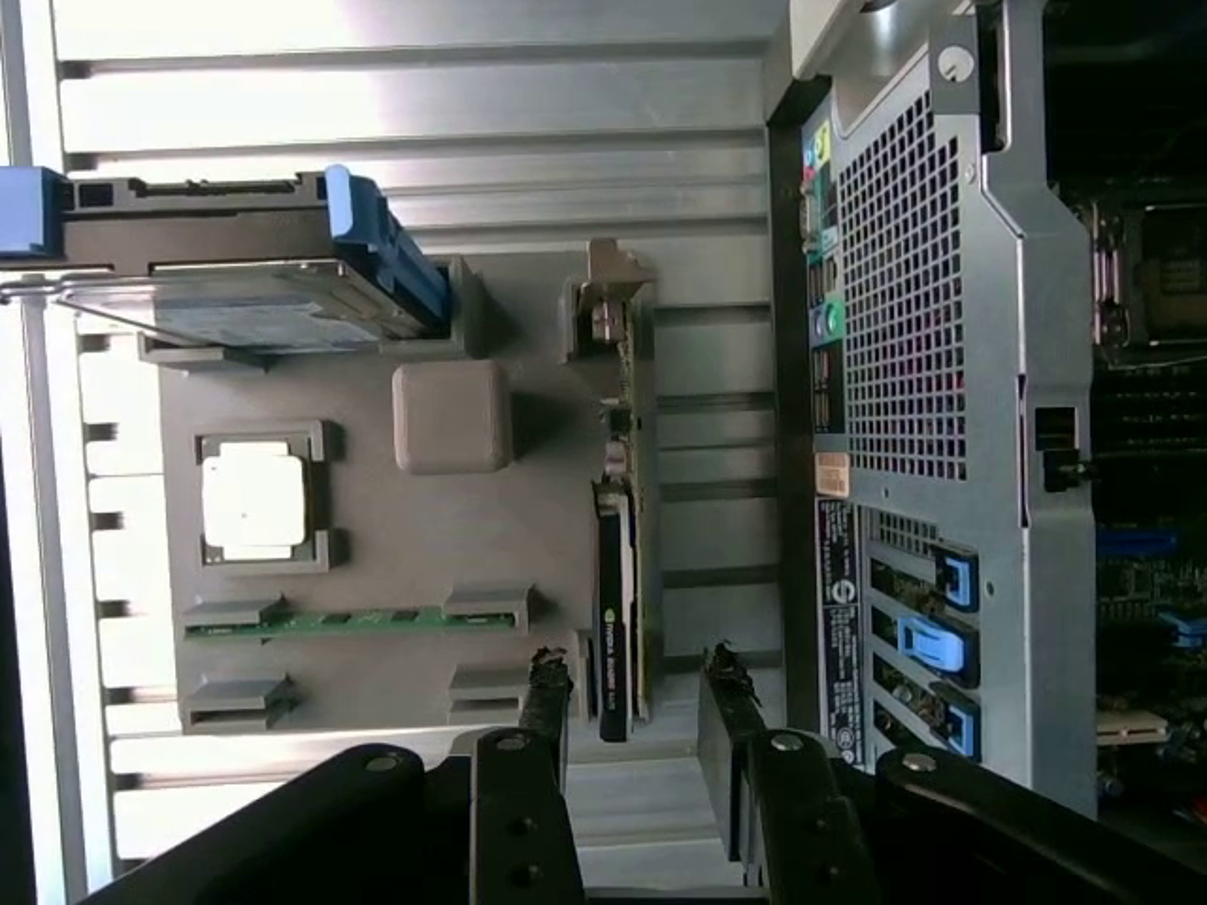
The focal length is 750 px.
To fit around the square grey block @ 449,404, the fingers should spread 3 cm.
